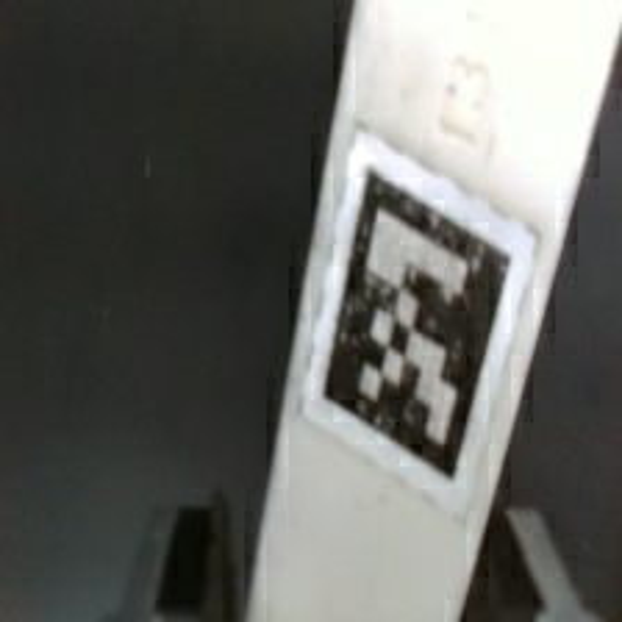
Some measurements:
Say the depth of the black-and-white marker tag seen at (x=423, y=287). Say it as you would aloud. Answer: six centimetres
i wonder if the black-and-white marker tag seen at (x=423, y=287) is wider than 1 centimetre
Yes or no? Answer: yes
